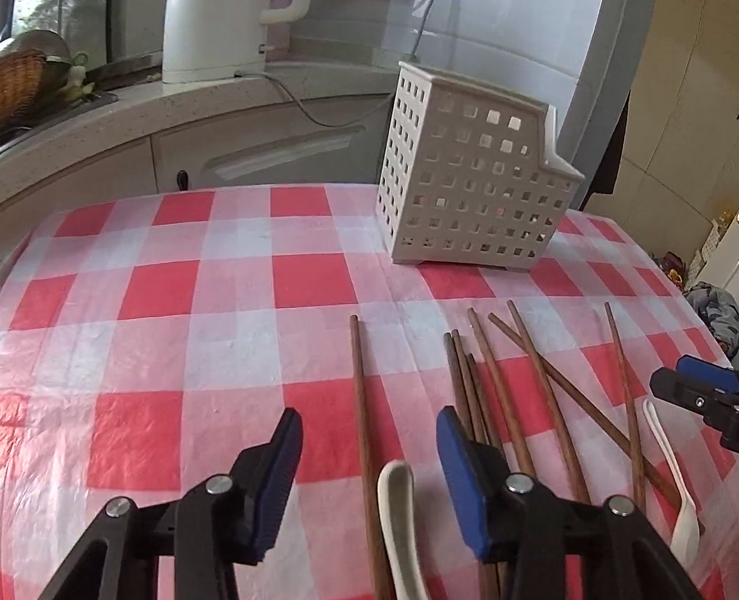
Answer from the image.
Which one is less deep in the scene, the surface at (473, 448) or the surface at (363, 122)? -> The surface at (473, 448)
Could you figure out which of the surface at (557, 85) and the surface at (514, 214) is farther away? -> The surface at (557, 85)
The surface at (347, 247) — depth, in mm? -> 286mm
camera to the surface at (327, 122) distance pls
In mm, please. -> 522mm
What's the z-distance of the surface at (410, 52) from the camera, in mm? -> 536mm
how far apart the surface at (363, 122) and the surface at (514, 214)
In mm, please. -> 431mm
